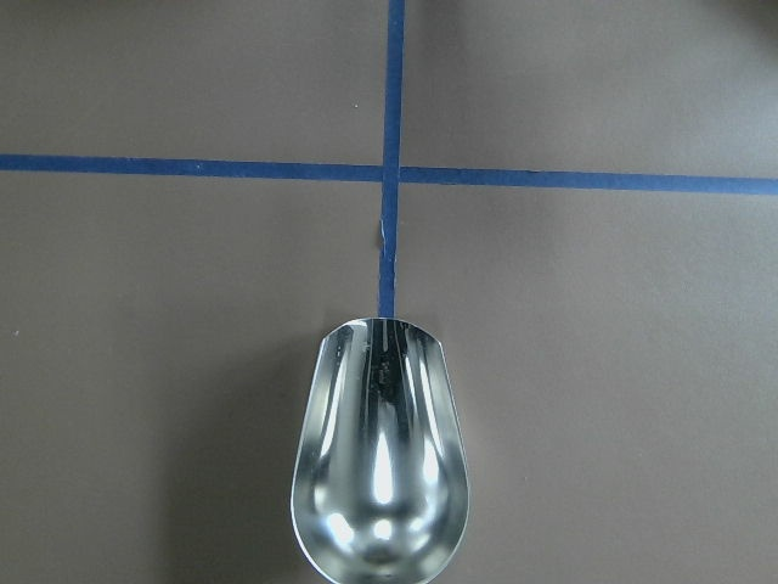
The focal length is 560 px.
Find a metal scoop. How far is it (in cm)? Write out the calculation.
Pixel: (379, 486)
Opposite edges: (298, 450), (462, 450)
Size in the image = 462 − 298 = 164 px
Actual size ≈ 9.2 cm
Distance = focal length × actual size ÷ size in the image = 560 × 9.2 ÷ 164 = 31.4 cm
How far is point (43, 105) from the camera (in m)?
0.344
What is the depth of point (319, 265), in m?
0.345
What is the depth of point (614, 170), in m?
0.349
